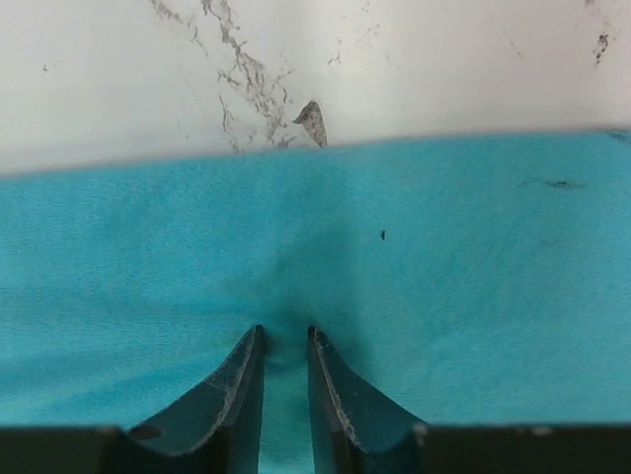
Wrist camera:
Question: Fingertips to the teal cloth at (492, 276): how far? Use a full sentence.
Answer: From the end effector fingertips to the teal cloth at (492, 276) it is 6.9 cm.

